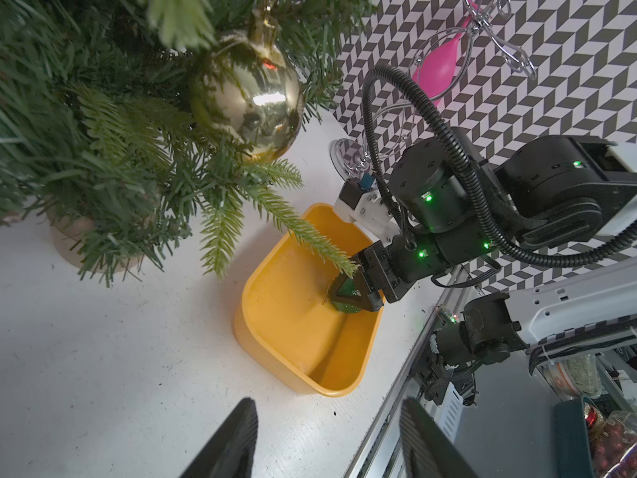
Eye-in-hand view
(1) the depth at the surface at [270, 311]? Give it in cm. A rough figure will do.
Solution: Approx. 35 cm
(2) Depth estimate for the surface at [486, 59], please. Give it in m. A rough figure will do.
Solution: Approx. 0.56 m
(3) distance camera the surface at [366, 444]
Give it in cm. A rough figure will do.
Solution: Approx. 33 cm
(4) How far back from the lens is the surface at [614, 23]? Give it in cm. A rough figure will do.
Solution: Approx. 47 cm
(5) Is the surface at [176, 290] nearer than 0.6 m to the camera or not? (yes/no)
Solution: Yes
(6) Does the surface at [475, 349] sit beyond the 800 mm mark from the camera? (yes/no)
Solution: No
